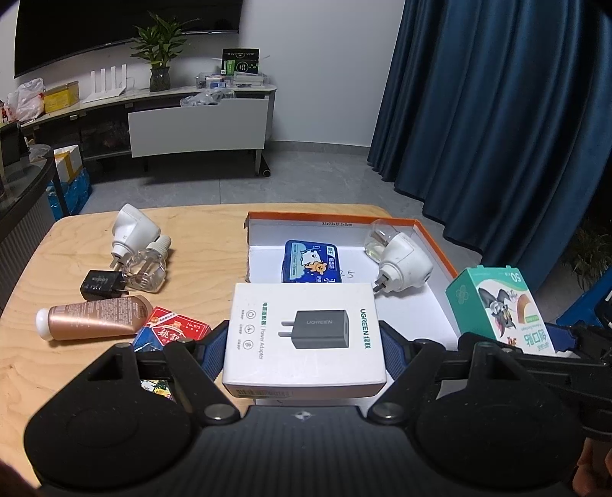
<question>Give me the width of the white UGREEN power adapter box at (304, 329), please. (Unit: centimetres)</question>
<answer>About 7.2 centimetres.</answer>
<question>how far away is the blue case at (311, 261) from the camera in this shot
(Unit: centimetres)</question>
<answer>About 29.8 centimetres.</answer>
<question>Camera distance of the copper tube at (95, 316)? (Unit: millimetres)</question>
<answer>About 213 millimetres.</answer>
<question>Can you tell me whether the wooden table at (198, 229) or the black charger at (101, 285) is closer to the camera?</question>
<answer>The black charger.</answer>
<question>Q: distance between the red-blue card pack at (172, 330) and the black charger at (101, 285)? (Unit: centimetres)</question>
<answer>About 10.5 centimetres.</answer>
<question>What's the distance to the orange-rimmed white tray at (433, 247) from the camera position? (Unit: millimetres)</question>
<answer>About 339 millimetres.</answer>
